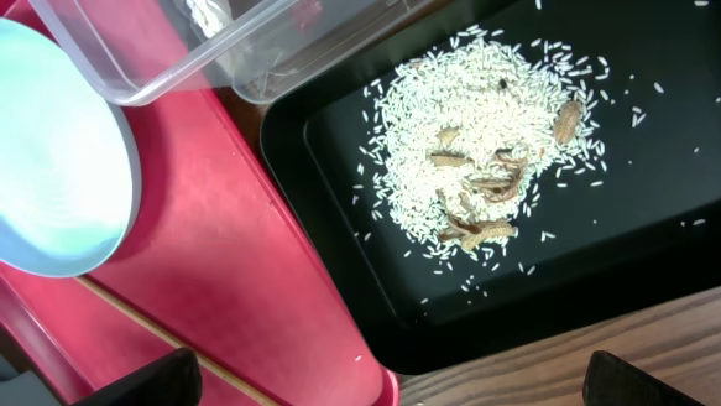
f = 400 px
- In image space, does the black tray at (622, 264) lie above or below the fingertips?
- The black tray at (622, 264) appears above the fingertips in the 2D image.
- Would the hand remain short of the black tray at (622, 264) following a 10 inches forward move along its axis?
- no
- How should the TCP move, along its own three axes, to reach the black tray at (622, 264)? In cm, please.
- Shift 14.1 centimeters to the right, 5.5 centimeters down and 14.2 centimeters forward.
